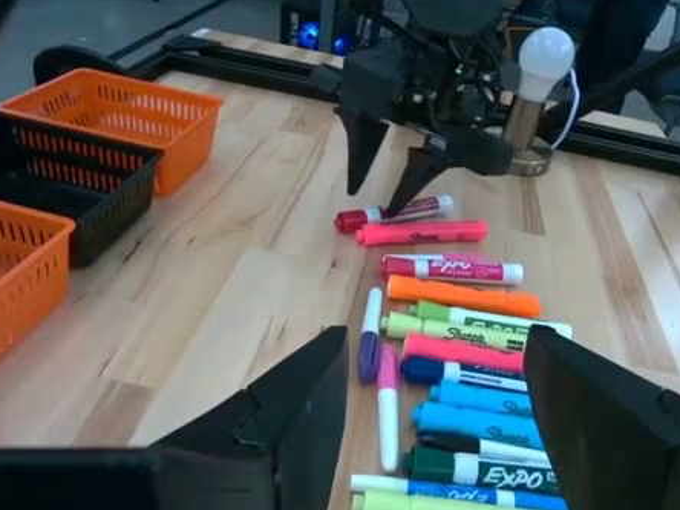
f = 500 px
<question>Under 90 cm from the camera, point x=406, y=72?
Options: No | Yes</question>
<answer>Yes</answer>
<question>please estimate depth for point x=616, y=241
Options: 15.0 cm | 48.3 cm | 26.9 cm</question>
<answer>48.3 cm</answer>
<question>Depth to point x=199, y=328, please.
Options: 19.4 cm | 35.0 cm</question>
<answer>35.0 cm</answer>
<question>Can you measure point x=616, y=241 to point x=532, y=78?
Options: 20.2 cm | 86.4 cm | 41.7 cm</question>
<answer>20.2 cm</answer>
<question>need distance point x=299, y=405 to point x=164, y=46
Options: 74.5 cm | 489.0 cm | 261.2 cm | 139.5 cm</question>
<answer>74.5 cm</answer>
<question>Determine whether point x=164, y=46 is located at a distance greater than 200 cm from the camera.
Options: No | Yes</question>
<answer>No</answer>
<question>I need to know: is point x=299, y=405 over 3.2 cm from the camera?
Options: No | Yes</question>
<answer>Yes</answer>
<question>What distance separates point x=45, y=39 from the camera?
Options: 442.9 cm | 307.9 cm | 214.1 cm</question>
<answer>307.9 cm</answer>
